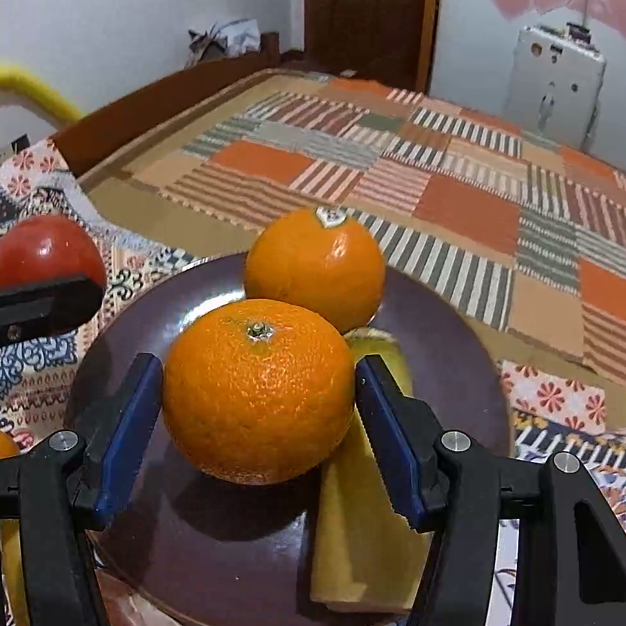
To grasp the large orange near [258, 381], what opening width is needed in centimetres? -> about 5.5 cm
